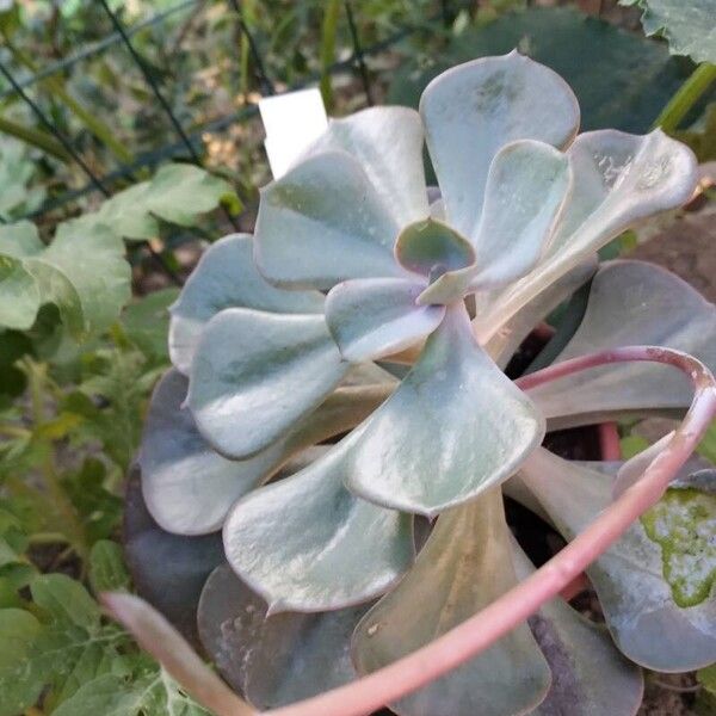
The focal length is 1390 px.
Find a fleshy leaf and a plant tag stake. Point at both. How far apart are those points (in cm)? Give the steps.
Fleshy leaf: pixel (210, 474), depth: about 60.4 cm
Plant tag stake: pixel (291, 125), depth: about 64.9 cm
Offset in the image plane: about 16.2 cm
Depth offset = 64.9 - 60.4 = 4.5 cm
Straight-line distance = sqrt(offset in the image plane^2 + depth offset^2) = sqrt(16.2^2 + 4.5^2) = 16.8 cm
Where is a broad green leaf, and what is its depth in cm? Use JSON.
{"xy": [574, 55], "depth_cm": 82.7}
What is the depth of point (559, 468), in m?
0.59
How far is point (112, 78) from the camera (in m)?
1.07
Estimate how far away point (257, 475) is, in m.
0.60
